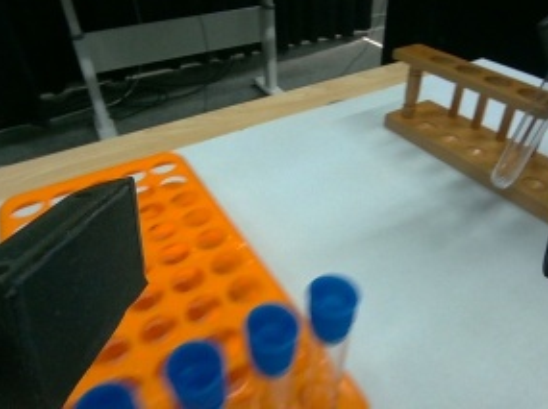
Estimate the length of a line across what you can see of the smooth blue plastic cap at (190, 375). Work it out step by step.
Real span ~ 1.5 cm
Edges: (168, 375), (224, 375)
Span in the image = 224 - 168 = 56 px
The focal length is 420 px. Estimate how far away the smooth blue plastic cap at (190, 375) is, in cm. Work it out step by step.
Depth = focal length * real span / span in the image = 420 * 1.5 / 56 = 11.2 cm
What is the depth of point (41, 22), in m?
1.80
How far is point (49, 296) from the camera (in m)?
0.06
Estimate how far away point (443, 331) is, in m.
0.25
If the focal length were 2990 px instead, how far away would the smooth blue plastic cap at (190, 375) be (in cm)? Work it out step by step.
Depth = focal length * real span / span in the image = 2990 * 1.5 / 56 = 80.1 cm
